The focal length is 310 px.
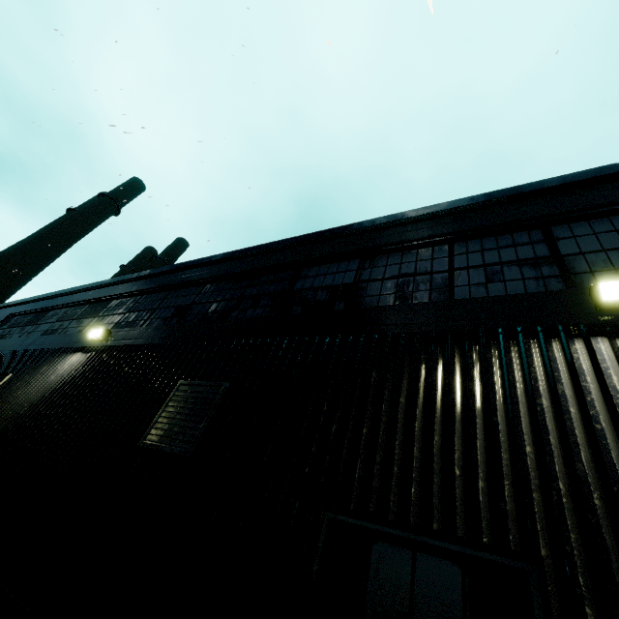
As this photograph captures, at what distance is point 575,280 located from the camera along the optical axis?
3465 mm

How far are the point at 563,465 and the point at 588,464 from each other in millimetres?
149

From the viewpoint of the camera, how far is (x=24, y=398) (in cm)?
652

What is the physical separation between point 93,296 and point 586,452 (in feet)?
38.6

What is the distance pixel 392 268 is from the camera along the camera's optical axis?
4.95 metres

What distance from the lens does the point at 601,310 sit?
2.94 m

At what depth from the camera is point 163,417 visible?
431 cm

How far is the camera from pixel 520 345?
3014mm

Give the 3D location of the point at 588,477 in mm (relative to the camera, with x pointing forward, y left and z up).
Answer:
(2139, -1928, -1160)

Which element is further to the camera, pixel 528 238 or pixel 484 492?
pixel 528 238

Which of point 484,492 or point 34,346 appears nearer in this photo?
point 484,492

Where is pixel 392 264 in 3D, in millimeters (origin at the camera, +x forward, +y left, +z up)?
(5023, -1342, 730)

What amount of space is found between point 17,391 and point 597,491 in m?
9.78

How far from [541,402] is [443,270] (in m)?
2.29

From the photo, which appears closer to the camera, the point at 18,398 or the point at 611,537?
the point at 611,537

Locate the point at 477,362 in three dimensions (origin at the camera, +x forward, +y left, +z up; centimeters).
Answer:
(307, -166, -52)

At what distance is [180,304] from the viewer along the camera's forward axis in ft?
23.5

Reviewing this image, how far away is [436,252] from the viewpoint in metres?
4.78

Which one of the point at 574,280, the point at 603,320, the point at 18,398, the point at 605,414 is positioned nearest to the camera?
the point at 605,414

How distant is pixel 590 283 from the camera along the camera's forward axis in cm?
336

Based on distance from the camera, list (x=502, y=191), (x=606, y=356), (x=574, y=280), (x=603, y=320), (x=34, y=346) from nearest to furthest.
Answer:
(x=606, y=356) → (x=603, y=320) → (x=574, y=280) → (x=502, y=191) → (x=34, y=346)

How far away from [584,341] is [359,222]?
393cm

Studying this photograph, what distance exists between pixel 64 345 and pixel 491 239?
961 cm
